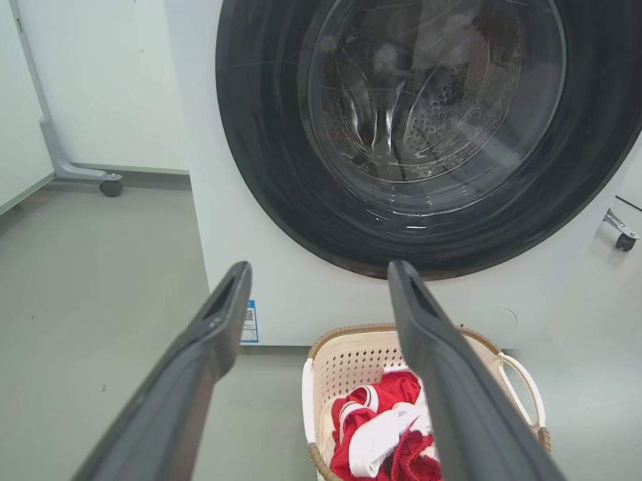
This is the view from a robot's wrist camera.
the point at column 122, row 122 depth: 1.143 meters
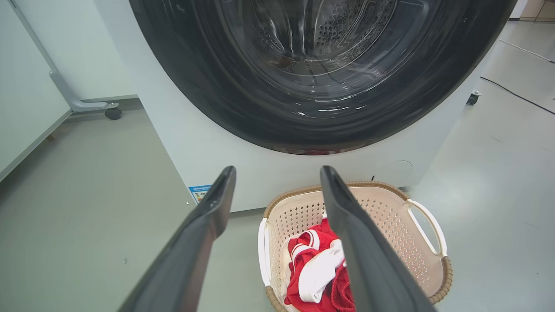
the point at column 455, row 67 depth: 0.322 meters
